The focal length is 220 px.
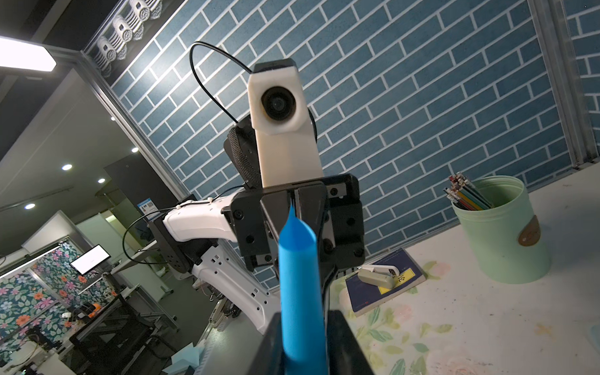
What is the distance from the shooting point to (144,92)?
646 mm

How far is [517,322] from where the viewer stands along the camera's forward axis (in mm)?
350

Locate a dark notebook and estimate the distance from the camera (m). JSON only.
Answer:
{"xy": [366, 295], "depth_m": 0.553}

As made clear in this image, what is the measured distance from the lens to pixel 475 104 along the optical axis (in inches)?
22.06

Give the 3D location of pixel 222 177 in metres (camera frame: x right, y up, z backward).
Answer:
(-0.245, 0.028, -0.705)

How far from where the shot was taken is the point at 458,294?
43.9cm

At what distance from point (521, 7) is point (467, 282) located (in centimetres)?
56.8

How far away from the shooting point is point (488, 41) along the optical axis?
1.694 ft

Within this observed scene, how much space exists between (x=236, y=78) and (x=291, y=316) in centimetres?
63.8

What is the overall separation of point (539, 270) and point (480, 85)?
0.40 metres

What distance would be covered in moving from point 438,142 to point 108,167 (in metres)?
1.04

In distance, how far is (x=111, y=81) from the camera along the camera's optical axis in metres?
0.64

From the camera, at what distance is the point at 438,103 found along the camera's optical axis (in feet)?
1.87

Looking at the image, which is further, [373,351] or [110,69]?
[110,69]

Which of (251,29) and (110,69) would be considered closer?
(251,29)

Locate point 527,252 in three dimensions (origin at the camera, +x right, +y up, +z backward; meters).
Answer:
(0.384, -0.101, -0.369)

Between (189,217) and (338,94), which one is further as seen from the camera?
(338,94)

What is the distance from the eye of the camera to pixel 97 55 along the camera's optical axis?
24.40 inches

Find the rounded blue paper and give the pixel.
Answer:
(300, 278)
